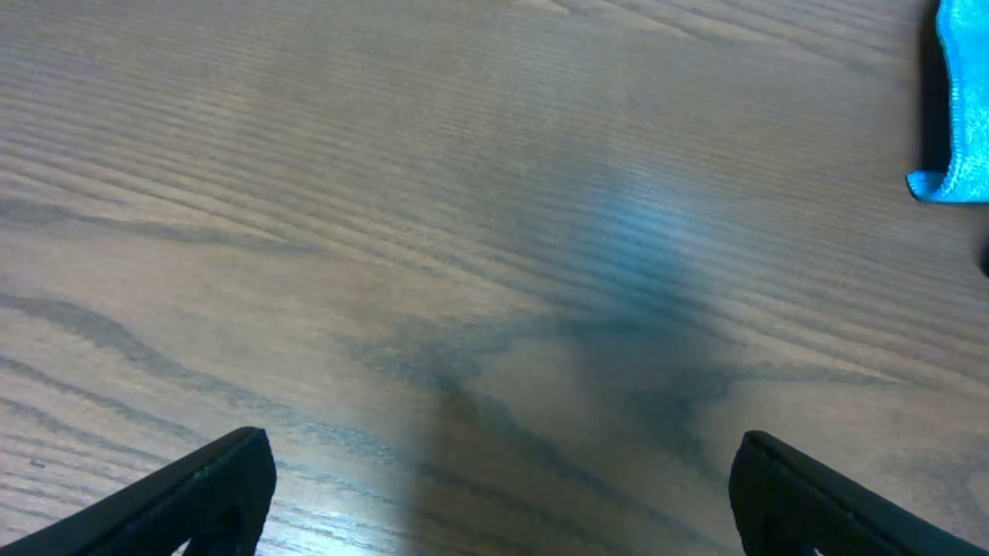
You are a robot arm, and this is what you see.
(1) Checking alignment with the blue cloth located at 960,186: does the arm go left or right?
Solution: right
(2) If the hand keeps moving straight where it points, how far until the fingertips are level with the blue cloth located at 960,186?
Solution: 6.2 in
